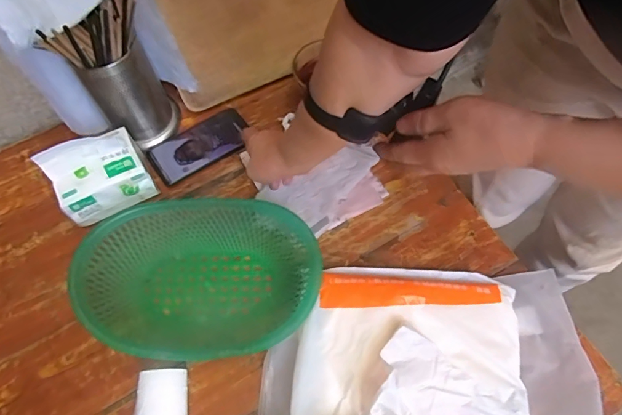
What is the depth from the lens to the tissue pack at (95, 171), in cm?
61.2
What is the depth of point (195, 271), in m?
0.528
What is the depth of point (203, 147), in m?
0.678
